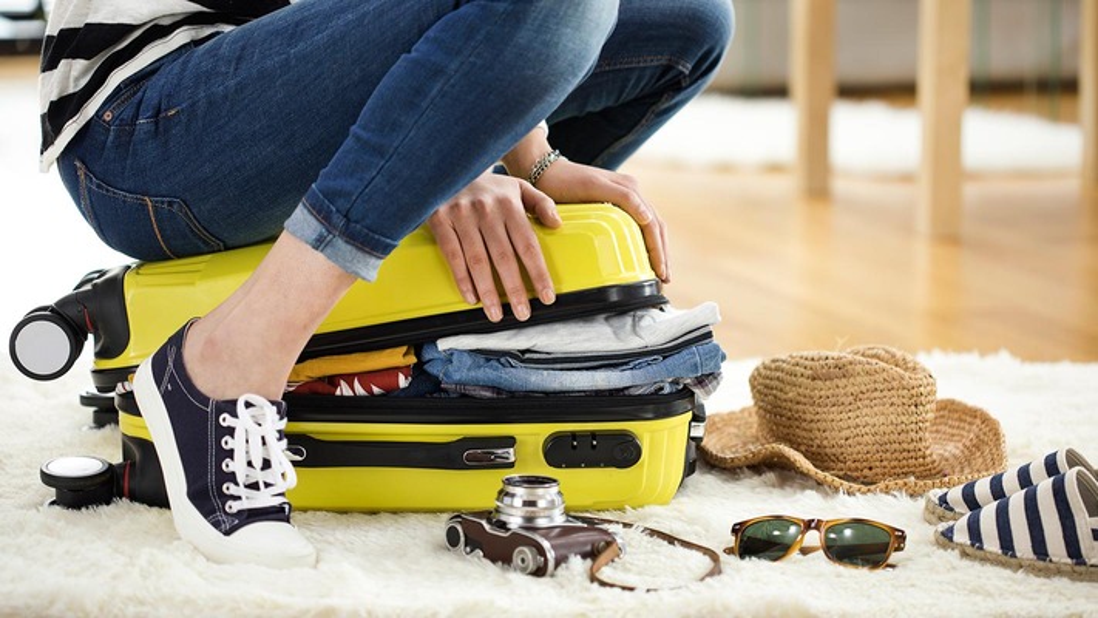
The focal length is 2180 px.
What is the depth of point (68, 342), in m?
1.875
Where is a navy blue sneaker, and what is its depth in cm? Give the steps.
Pixel: (223, 467)
Opposite edges: (158, 349), (281, 566)
Size in pixels = √((281 - 158)² + (566 - 349)²) = 249 px
Actual size ≈ 19.5 cm
Distance = focal length · actual size / size in pixels = 2180 · 19.5 / 249 = 170.7 cm
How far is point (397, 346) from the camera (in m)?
1.830
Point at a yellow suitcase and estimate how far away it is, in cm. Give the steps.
Pixel: (400, 427)
Opposite edges: (11, 348), (701, 408)
Size in pixels = √((701 - 11)² + (408 - 348)²) = 693 px
Actual size ≈ 57.7 cm
Distance = focal length · actual size / size in pixels = 2180 · 57.7 / 693 = 181.5 cm
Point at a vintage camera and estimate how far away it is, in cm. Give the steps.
Pixel: (527, 529)
Opposite edges: (447, 524), (620, 539)
Size in pixels = √((620 - 447)² + (539 - 524)²) = 174 px
Actual size ≈ 13.5 cm
Distance = focal length · actual size / size in pixels = 2180 · 13.5 / 174 = 169.1 cm
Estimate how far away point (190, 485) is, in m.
1.715
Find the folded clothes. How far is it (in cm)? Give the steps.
Pixel: (567, 379)
Opposite edges: (425, 370), (718, 370)
Size in pixels = 718 - 425 = 293 px
Actual size ≈ 24.3 cm
Distance = focal length · actual size / size in pixels = 2180 · 24.3 / 293 = 180.8 cm
